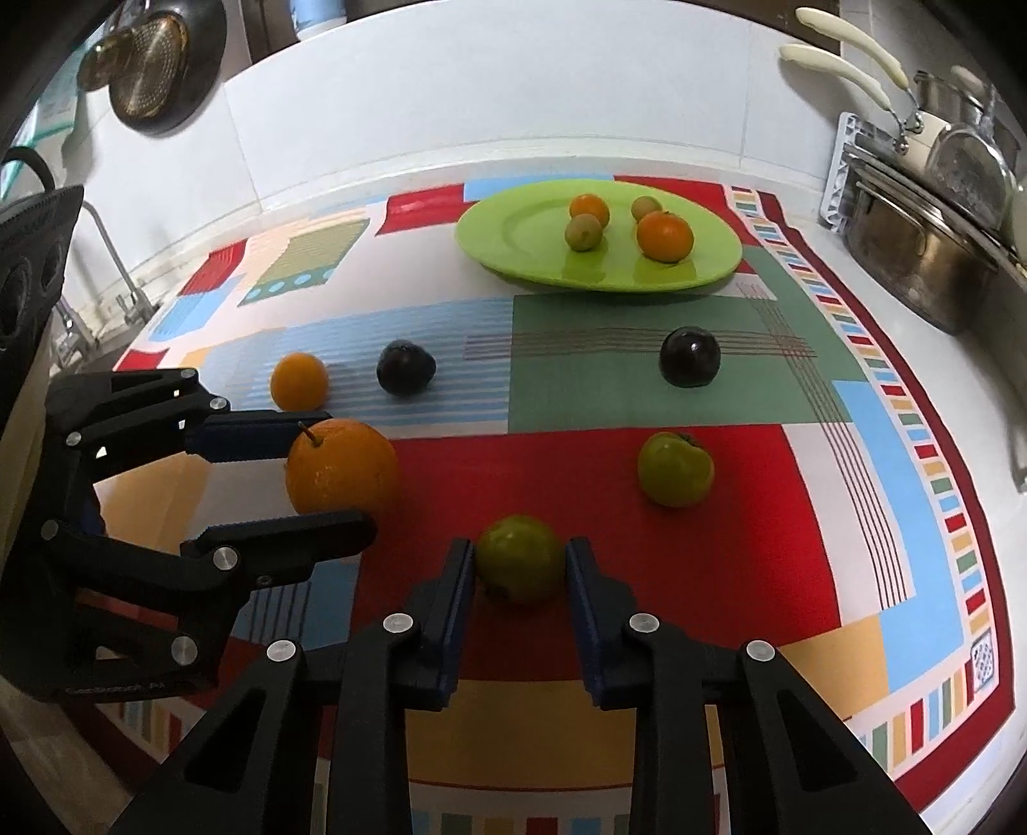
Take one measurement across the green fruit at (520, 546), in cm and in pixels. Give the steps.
Real span ≈ 2.7 cm
Edges: (520, 514), (520, 605)
Apparent span = 605 - 514 = 91 px
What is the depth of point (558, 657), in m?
0.114
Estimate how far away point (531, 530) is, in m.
0.110
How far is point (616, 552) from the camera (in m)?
0.134
